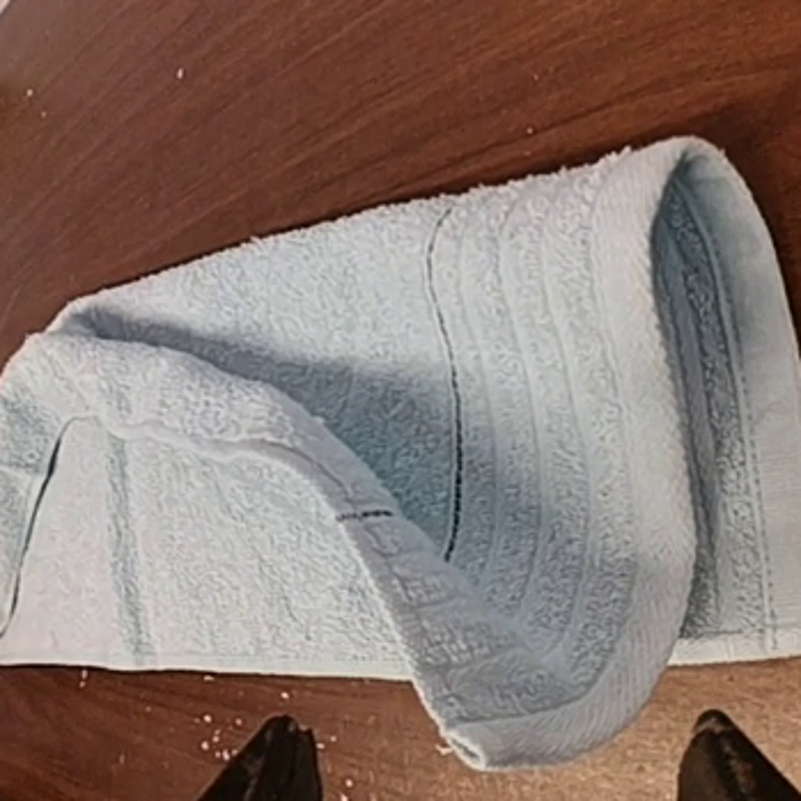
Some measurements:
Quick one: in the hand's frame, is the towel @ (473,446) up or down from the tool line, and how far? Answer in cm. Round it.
2cm down
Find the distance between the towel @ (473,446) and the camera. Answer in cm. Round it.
approximately 21cm
